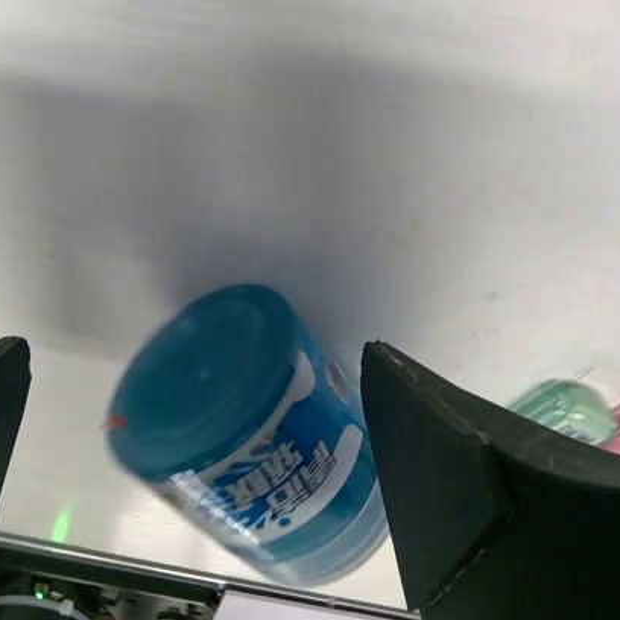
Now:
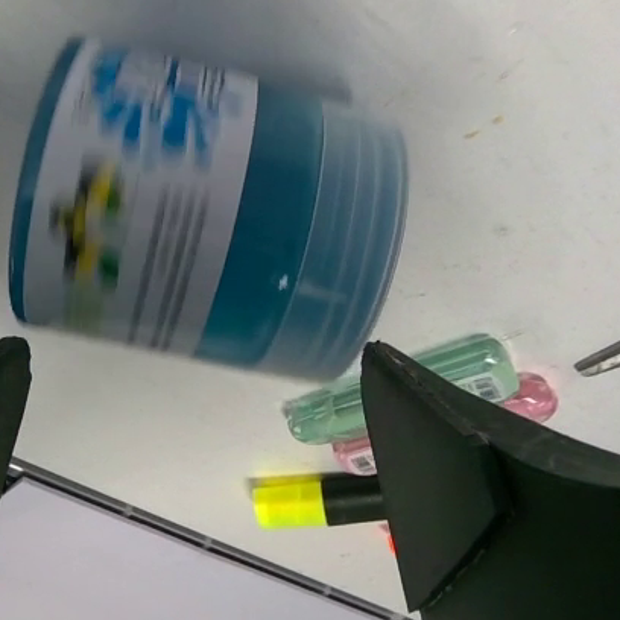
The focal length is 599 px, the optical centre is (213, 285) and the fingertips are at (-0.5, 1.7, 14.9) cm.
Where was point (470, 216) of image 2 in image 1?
[453, 295]
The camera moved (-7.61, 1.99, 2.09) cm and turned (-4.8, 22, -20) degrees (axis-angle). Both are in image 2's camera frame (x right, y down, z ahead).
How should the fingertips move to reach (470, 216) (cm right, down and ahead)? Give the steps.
In image 1: (453, 295)
Lens distortion: small
With the camera's turn undone = (453, 295) rotated by (4.8, -22, 20) degrees = (207, 284)
Shift in x = 207 − 470 = -263 px
Pixels from centre = 207 − 213 = -6 px
Depth = (focal length × move right − pixels from centre × move ahead) / shift = (599 × (-7.61) − (-6) × 2.09) / (-263) = (-4558.39 − (-12.54)) / (-263) = -4545.85 / (-263) = 17.3 cm
Right of the camera = (x − centre x) × depth / focal length = (470 − 213) × 17.3 / 599 = 7.4 cm
Down from the camera = (y − centre y) × depth / focal length = (216 − 285) × 17.3 / 599 = -2.0 cm
Offset = (right, down, depth) − fingertips = (7.4, -2.0, 17.3) − (-0.5, 1.7, 14.9) = (7.9, -3.7, 2.4) cm
Between the fingers? no
